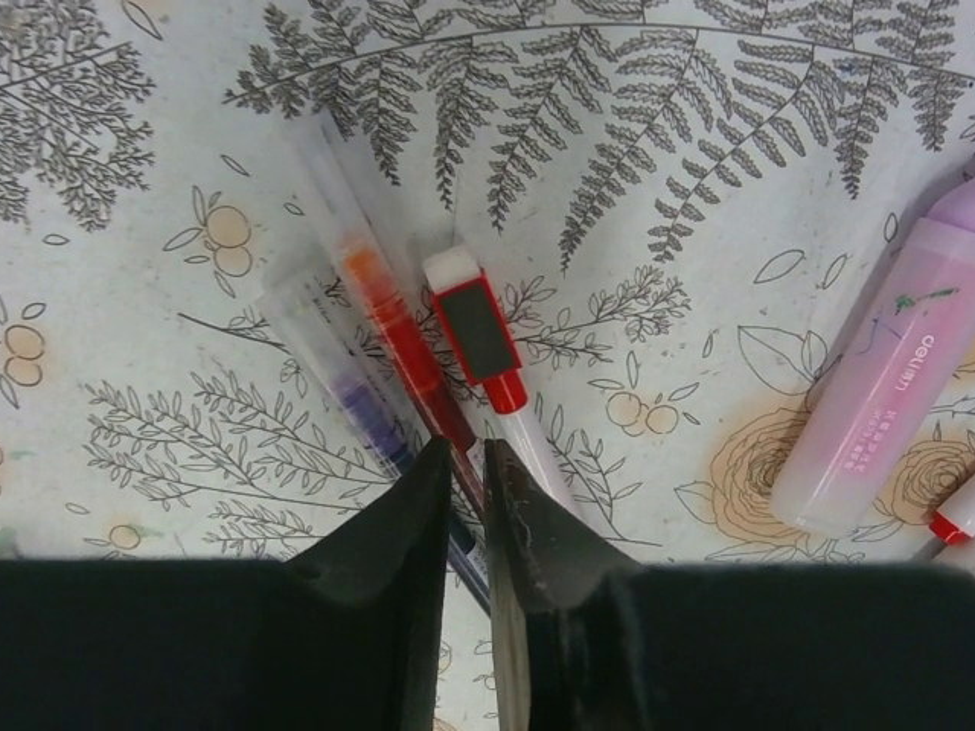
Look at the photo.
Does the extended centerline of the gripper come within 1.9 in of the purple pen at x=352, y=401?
yes
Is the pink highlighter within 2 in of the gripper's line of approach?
no
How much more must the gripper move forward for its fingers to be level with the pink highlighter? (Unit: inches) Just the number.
0.6
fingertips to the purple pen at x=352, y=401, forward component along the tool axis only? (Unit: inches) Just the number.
0.6
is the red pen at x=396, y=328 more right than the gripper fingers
no
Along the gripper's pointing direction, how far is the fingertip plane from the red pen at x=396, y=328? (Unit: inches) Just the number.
0.9
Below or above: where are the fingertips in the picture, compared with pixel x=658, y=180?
below
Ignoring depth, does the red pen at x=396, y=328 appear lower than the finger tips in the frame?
no
